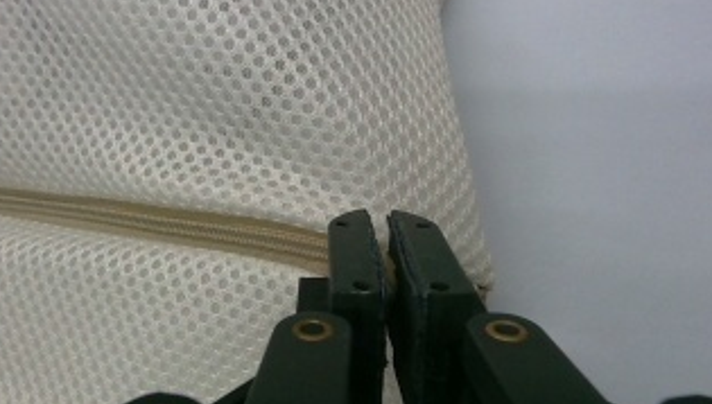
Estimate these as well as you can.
> How far is the point at <66, 134> to the point at <342, 64>, in cm?
9.8 cm
> From the camera, how far is the point at <342, 64>, in cm?
12.5 cm
> Checking: how far is the point at <290, 57> from my camera right now, in cm?
12.4 cm
> Which sits closer to the camera, the point at <690, 14> or the point at <604, 278>, in this frame?
The point at <604, 278>
